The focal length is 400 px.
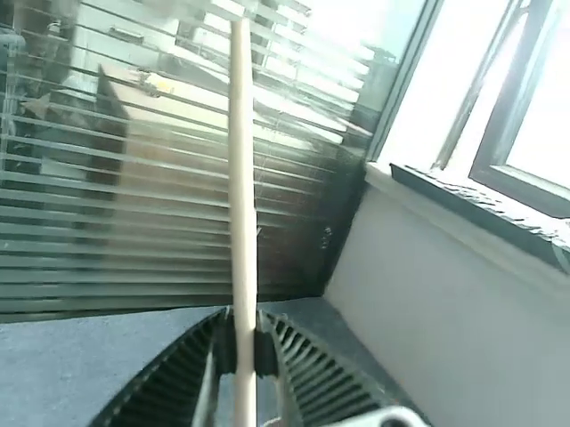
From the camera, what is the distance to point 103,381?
483mm

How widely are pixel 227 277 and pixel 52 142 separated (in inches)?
12.89

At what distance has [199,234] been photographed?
622 mm

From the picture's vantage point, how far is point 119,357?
0.523 m

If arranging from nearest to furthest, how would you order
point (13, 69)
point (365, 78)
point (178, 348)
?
1. point (178, 348)
2. point (13, 69)
3. point (365, 78)

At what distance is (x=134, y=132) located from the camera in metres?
0.516

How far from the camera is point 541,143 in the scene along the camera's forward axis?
1.874 ft

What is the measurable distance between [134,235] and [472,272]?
48.2 cm

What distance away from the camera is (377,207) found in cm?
74.8

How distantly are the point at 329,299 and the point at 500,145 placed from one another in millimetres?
427

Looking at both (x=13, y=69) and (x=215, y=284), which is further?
(x=215, y=284)

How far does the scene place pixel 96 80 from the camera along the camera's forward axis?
47.3cm

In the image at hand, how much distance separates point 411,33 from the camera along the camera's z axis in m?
0.633

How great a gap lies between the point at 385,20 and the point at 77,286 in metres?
0.590

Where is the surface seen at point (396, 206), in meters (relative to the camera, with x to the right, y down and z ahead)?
(0.200, -0.013, 0.704)

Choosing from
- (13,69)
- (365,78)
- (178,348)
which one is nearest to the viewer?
(178,348)

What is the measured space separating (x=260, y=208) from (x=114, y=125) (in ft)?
0.834

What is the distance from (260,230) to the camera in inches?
26.77

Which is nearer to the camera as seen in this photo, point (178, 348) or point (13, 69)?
point (178, 348)

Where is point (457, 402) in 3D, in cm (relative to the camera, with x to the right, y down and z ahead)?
(24.7, 26.5, 57.1)

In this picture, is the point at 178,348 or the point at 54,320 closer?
the point at 178,348

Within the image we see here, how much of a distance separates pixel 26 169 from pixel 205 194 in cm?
22.4

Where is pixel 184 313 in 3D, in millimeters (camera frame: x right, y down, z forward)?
(-153, 156, 637)
